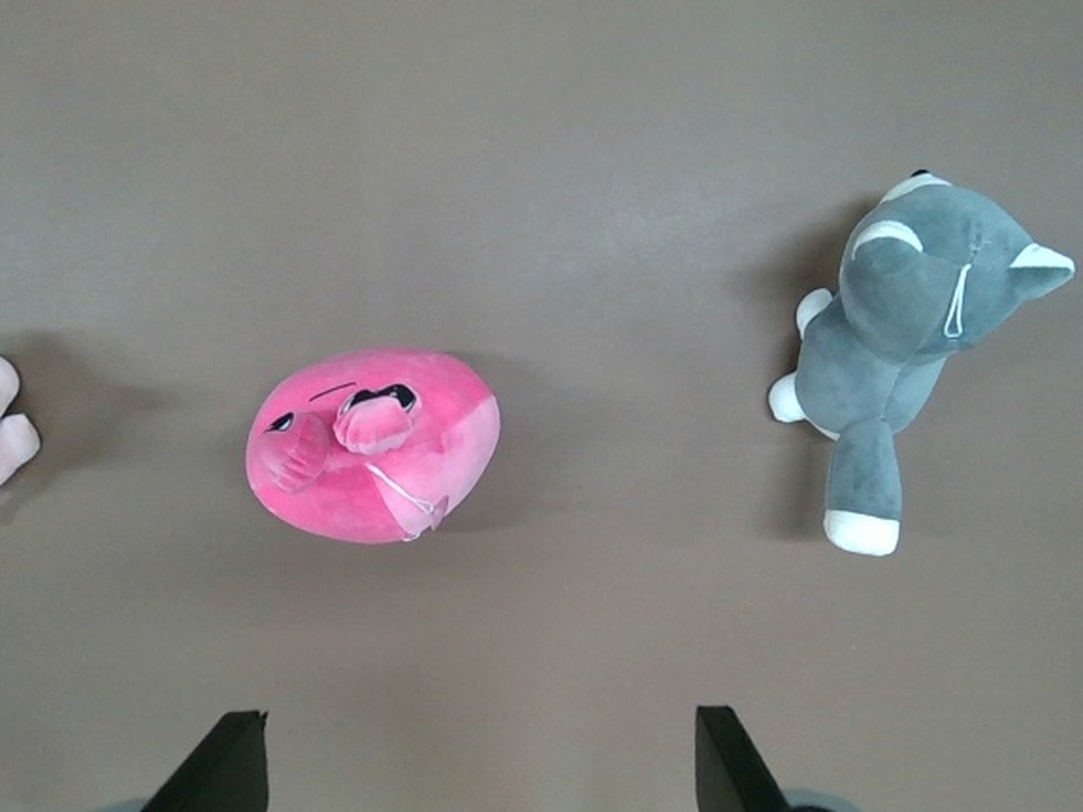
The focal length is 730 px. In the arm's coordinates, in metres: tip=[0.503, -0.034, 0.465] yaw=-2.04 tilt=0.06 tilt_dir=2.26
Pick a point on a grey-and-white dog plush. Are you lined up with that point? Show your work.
Grey-and-white dog plush: pixel (901, 341)
Spot straight below the gripper: (525, 429)
Error right in the picture: about 0.259 m
Error up in the picture: about 0.074 m
Picture right, in the arm's axes = (cos(yaw), sin(yaw)) = (cos(-2.04), sin(-2.04)) = (-0.452, -0.892)
Picture up, in the arm's axes = (-sin(yaw), cos(yaw)) = (0.892, -0.452)
Move = error right * picture right + error up * picture up = 0.259 * (-0.452, -0.892) + 0.074 * (0.892, -0.452) = (-0.051, -0.264) m
Goal = tip + move = (0.503, -0.034) + (-0.051, -0.264) = (0.452, -0.298) m
Length of the move = sqrt((-0.051)^2 + (-0.264)^2) = 0.269 m
Lined up (within 0.02 m)? 0.269 >= 0.02, so no
